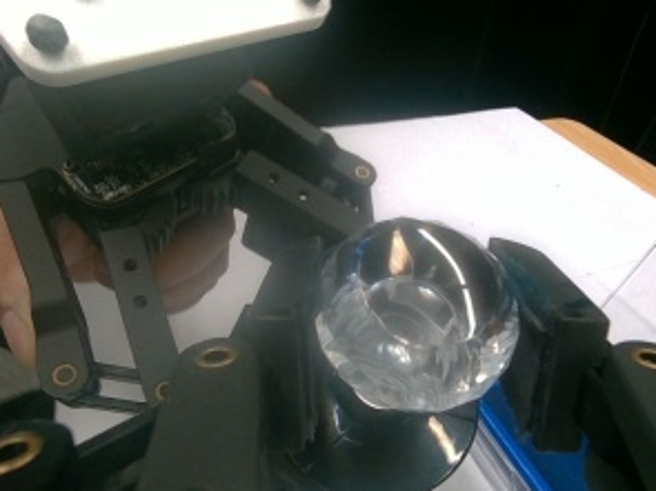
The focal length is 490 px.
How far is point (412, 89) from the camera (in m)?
1.221
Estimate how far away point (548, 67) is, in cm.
137.8
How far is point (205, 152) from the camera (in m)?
0.134
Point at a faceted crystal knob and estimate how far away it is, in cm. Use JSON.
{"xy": [416, 316], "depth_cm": 7.7}
